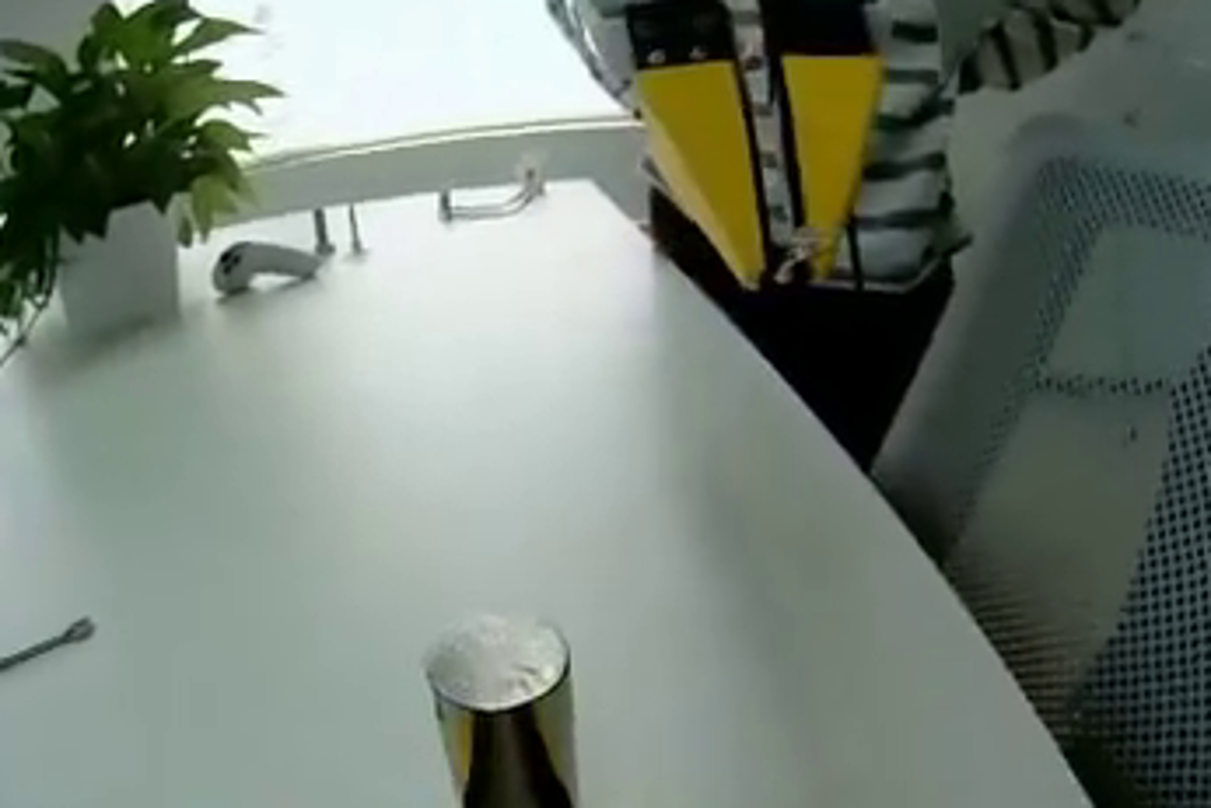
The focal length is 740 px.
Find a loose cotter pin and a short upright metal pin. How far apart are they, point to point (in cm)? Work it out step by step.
Loose cotter pin: at (29, 652), depth ≈ 20.9 cm
Short upright metal pin: at (512, 771), depth ≈ 9.9 cm
Offset across the image ≈ 16.8 cm
Depth offset = 20.9 − 9.9 = 11.0 cm
Straight-line distance = √(offset across the image² + depth offset²) = √(16.8² + 11.0²) = 20.1 cm
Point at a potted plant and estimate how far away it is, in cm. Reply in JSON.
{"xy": [82, 155], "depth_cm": 56.2}
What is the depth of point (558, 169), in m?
2.13
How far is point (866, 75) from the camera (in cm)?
11.4
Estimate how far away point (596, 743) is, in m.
0.17
